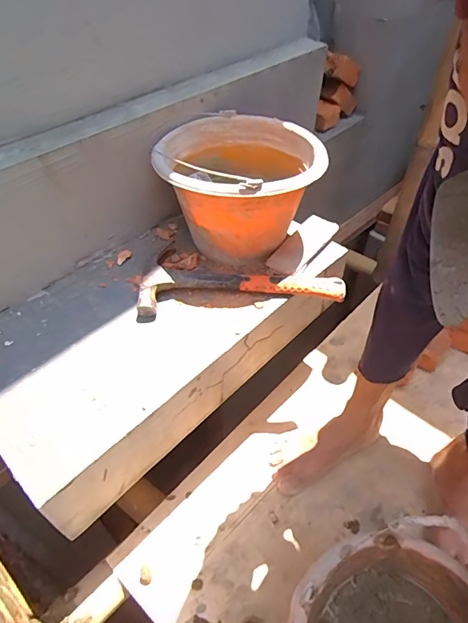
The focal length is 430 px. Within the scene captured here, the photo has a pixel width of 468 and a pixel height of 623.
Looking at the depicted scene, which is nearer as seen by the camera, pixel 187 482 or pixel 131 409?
pixel 131 409

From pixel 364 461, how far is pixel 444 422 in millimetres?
190

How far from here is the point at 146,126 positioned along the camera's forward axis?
25.69 inches

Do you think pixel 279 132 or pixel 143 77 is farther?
pixel 279 132

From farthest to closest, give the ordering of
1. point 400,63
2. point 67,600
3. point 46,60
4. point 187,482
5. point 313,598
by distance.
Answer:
point 400,63 > point 187,482 > point 67,600 > point 46,60 > point 313,598

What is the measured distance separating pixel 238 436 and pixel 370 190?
1.002 meters

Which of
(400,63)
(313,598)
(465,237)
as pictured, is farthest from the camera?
(400,63)

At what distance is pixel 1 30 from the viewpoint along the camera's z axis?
0.447 meters

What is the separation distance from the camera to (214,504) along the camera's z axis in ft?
2.321

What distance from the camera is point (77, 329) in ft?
2.017

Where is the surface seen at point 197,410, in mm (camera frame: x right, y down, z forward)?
(-54, 144, 623)

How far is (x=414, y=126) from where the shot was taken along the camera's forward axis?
1372mm

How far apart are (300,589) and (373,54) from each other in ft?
3.966

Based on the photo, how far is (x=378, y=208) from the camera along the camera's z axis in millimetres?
1460

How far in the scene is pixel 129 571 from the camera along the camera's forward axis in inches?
24.77

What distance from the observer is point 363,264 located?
1331 millimetres

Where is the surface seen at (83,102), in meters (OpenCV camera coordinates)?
(-0.215, -0.299, 0.614)

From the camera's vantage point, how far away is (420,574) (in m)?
0.531

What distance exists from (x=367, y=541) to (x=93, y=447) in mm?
347

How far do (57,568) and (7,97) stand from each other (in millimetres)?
937

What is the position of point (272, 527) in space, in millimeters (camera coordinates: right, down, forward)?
(62, 346, 688)

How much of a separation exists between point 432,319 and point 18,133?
0.629 metres

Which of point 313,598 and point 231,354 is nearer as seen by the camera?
point 313,598
